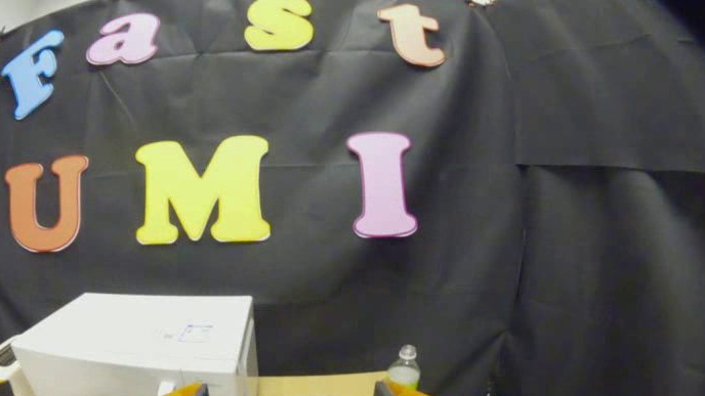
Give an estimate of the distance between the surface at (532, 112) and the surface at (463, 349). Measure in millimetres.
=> About 837 mm.
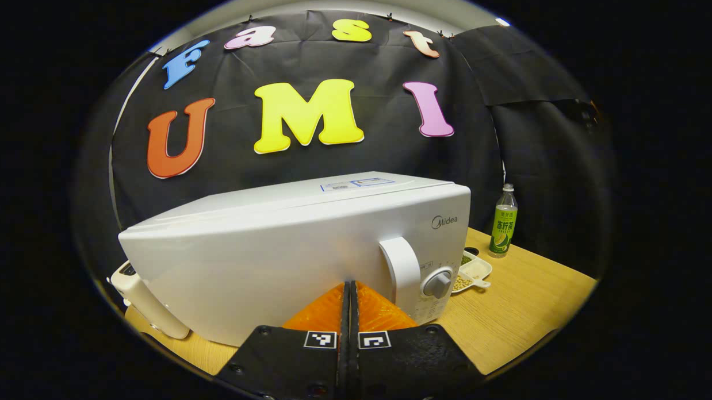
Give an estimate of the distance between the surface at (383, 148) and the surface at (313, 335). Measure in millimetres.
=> About 571 mm.
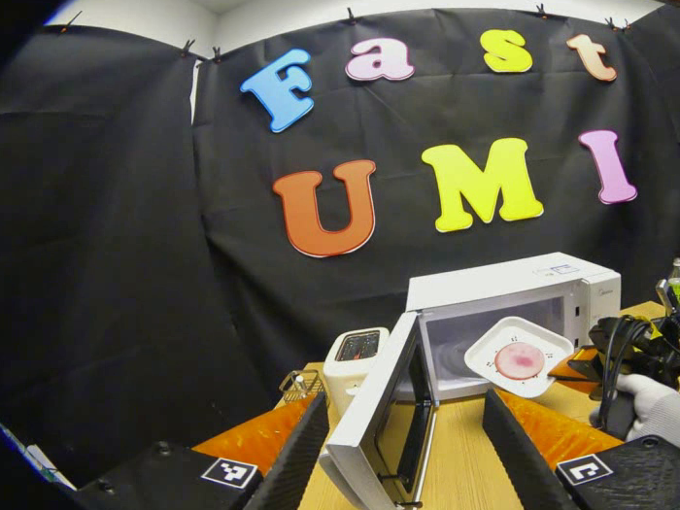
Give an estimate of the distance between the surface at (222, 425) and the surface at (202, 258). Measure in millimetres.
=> About 572 mm.
